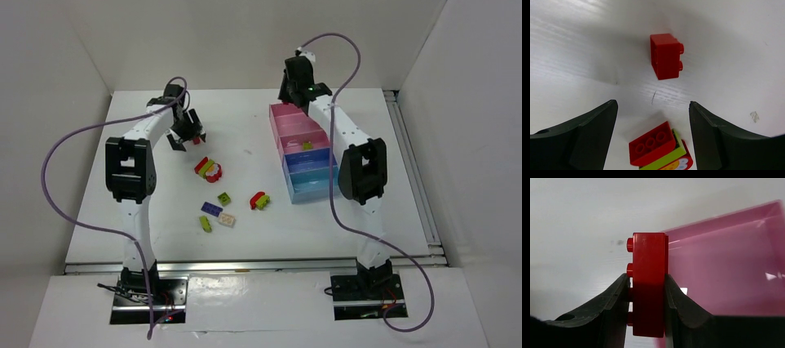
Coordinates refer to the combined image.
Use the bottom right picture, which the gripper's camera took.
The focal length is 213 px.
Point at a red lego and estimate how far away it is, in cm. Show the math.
Location: (650, 265)
Opposite edges: (647, 232), (647, 336)
Apparent span = 336 - 232 = 104 px
Real span ≈ 6.3 cm
Distance from the camera = focal length · real span / apparent span = 213 · 6.3 / 104 = 12.9 cm
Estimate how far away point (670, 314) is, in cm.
8.0
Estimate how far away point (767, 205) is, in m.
0.259
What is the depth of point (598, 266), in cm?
34.6
